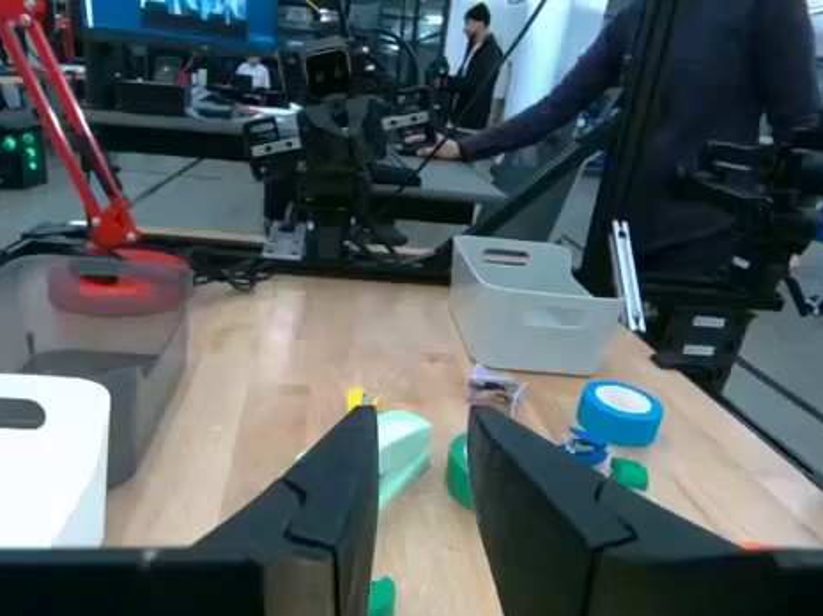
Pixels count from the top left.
Is the green tape near (455, 484) less than 400 mm from the gripper's fingertips? Return a boolean.
true
